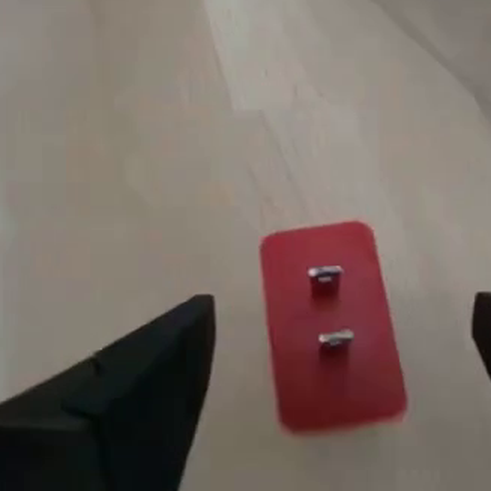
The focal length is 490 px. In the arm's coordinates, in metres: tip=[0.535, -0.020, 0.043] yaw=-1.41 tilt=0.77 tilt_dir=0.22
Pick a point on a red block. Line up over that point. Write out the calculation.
Red block: pixel (331, 326)
Spot straight below the gripper: (353, 318)
Offset right in the image ≈ -0.005 m
Offset up in the image ≈ -0.002 m
Image right, in the arm's axes = (cos(yaw), sin(yaw)) = (cos(-1.41), sin(-1.41)) = (0.160, -0.987)
Image up, in the arm's axes = (-sin(yaw), cos(yaw)) = (0.987, 0.160)
Move = offset right · image right + offset up · image up = -0.005 · (0.160, -0.987) + (-0.002) · (0.987, 0.160) = (-0.003, 0.005) m
New position = tip + move = (0.535, -0.020) + (-0.003, 0.005) = (0.532, -0.015) m
Length of the move = √((-0.003)² + 0.005²) = 0.006 m
Lined up already (within 0.02 m)? 0.006 < 0.02, so yes
